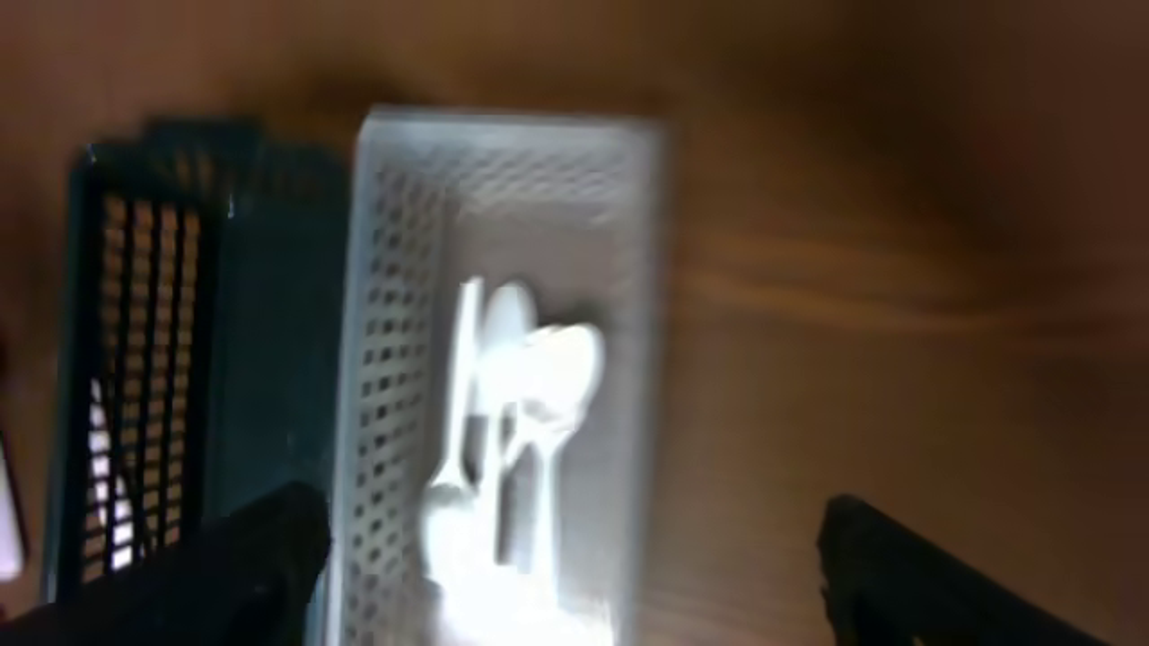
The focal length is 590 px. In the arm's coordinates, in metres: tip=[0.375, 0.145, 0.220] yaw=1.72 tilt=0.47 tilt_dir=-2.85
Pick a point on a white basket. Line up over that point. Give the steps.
White basket: pixel (503, 214)
Going straight down, the gripper lands at: (600, 401)
Offset right in the picture ~ -0.053 m
Offset up in the picture ~ 0.102 m
Picture right, in the arm's axes = (cos(yaw), sin(yaw)) = (cos(1.72), sin(1.72)) = (-0.149, 0.989)
Picture up, in the arm's axes = (-sin(yaw), cos(yaw)) = (-0.989, -0.149)
Move = offset right * picture right + offset up * picture up = -0.053 * (-0.149, 0.989) + 0.102 * (-0.989, -0.149) = (-0.093, -0.068) m
Goal = tip + move = (0.375, 0.145) + (-0.093, -0.068) = (0.282, 0.077) m
Length of the move = sqrt((-0.093)**2 + (-0.068)**2) = 0.115 m
Lined up already (within 0.02 m)? 0.115 >= 0.02, so no
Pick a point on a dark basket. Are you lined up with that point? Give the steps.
Dark basket: pixel (180, 323)
Going straight down, the gripper lands at: (600, 401)
Offset right in the picture ~ -0.220 m
Offset up in the picture ~ 0.040 m
Picture right, in the arm's axes = (cos(yaw), sin(yaw)) = (cos(1.72), sin(1.72)) = (-0.149, 0.989)
Picture up, in the arm's axes = (-sin(yaw), cos(yaw)) = (-0.989, -0.149)
Move = offset right * picture right + offset up * picture up = -0.220 * (-0.149, 0.989) + 0.040 * (-0.989, -0.149) = (-0.007, -0.224) m
Goal = tip + move = (0.375, 0.145) + (-0.007, -0.224) = (0.368, -0.079) m
Length of the move = sqrt((-0.007)**2 + (-0.224)**2) = 0.224 m
Lined up (within 0.02 m)? 0.224 >= 0.02, so no
